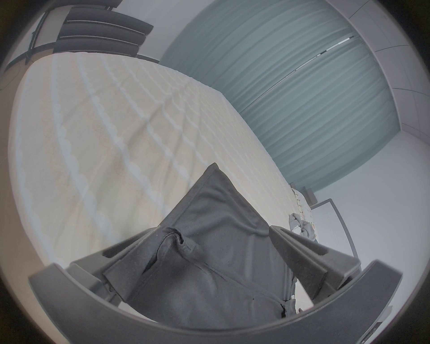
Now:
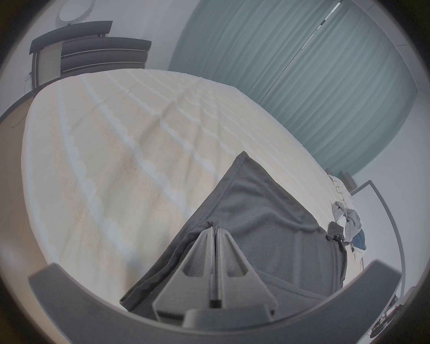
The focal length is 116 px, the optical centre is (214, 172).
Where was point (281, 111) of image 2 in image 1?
[259, 123]
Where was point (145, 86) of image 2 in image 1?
[136, 81]
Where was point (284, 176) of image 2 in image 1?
[247, 187]
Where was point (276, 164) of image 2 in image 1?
[242, 175]
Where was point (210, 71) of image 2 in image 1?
[201, 71]
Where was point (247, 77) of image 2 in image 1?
[235, 85]
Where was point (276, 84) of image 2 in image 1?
[260, 98]
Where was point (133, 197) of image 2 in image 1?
[121, 195]
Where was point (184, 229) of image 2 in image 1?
[161, 224]
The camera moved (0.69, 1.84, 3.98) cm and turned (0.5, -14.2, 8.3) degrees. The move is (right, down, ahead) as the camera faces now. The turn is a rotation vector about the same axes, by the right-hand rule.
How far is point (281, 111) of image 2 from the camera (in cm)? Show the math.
Same point in image 1: (259, 123)
Lens distortion: too large to triangulate
Depth ≈ 119.2 cm
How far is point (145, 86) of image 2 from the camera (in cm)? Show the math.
Same point in image 1: (136, 81)
Lens distortion: too large to triangulate
Depth ≈ 25.3 cm
